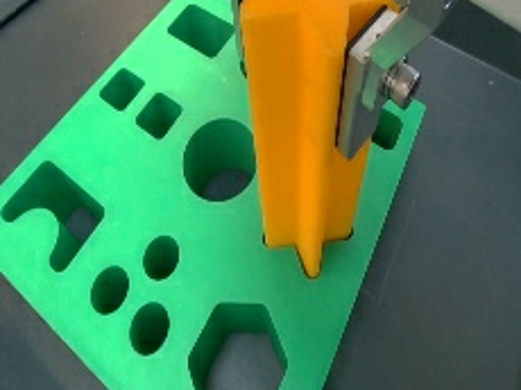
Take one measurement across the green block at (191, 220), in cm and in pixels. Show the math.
Real span ≈ 23.2 cm
Endpoints: (44, 141), (351, 307)
Span in pixels = √((351 − 44)² + (307 − 141)²) = 349 px
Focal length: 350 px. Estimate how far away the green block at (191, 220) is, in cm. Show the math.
Depth = focal length × real span / span in pixels = 350 × 23.2 / 349 = 23.3 cm
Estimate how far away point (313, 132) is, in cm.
13.8
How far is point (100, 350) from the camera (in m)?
0.196
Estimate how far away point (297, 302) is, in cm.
20.8
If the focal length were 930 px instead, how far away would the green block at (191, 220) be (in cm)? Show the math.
Depth = focal length × real span / span in pixels = 930 × 23.2 / 349 = 61.8 cm
